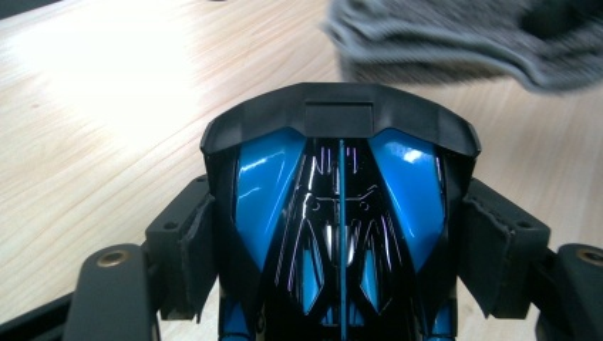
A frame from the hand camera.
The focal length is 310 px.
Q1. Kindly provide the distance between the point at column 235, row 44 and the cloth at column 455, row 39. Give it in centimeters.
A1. 21.3cm

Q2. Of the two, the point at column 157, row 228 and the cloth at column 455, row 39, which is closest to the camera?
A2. the point at column 157, row 228

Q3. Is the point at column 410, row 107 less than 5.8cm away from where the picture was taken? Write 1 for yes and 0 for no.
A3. 0

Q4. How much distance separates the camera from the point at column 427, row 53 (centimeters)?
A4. 15.0cm

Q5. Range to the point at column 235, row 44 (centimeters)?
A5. 29.8cm

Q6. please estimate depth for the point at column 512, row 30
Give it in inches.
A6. 5.9in

